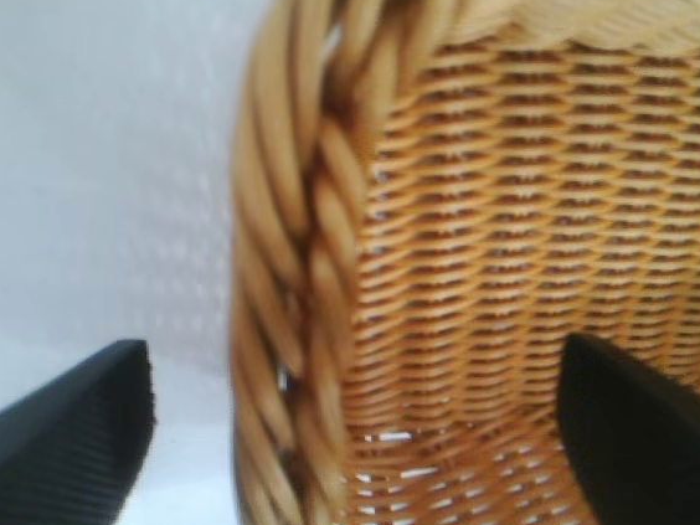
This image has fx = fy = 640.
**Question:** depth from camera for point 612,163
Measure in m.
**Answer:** 0.178 meters

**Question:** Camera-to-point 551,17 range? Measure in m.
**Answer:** 0.143 meters

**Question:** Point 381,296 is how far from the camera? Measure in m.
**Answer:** 0.174 meters

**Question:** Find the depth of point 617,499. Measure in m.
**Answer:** 0.102 meters

